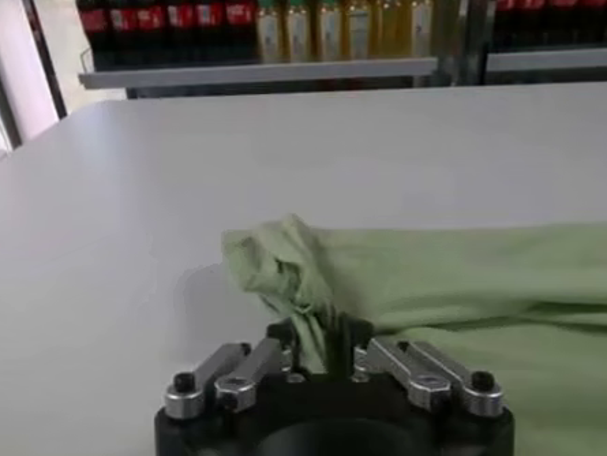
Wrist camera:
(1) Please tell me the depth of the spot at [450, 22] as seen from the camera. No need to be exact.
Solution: 1.01 metres.
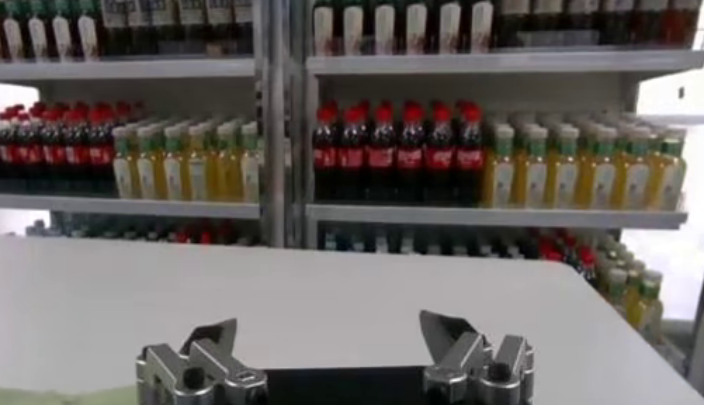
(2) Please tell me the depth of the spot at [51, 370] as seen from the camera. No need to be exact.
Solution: 0.36 metres.
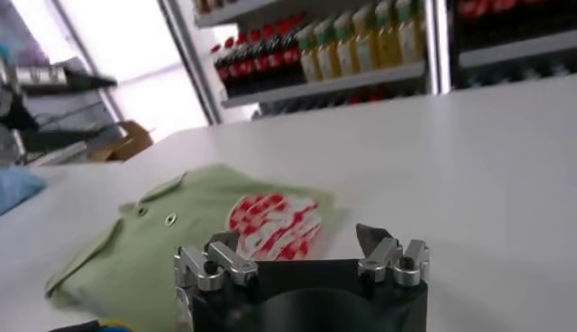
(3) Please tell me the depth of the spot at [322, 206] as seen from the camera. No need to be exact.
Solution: 0.33 metres.
